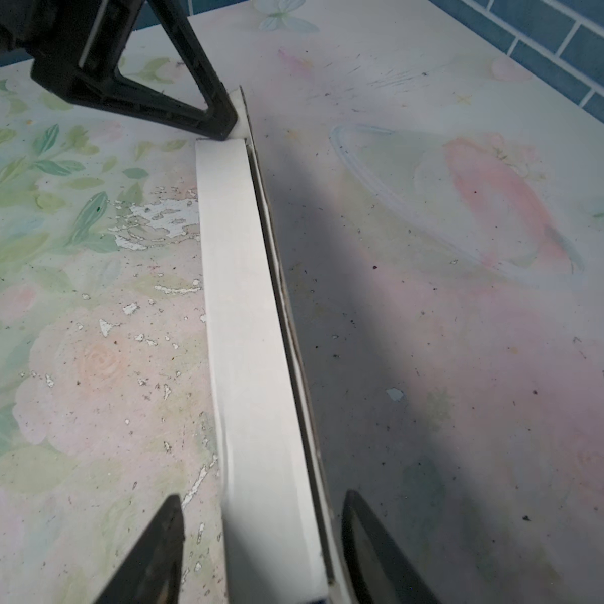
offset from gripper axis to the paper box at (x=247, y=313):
0.2 centimetres to the left; 2.7 centimetres up.
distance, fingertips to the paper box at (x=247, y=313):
6.6 centimetres.
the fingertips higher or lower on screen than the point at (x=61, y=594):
Higher.
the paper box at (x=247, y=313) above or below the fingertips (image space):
Above.
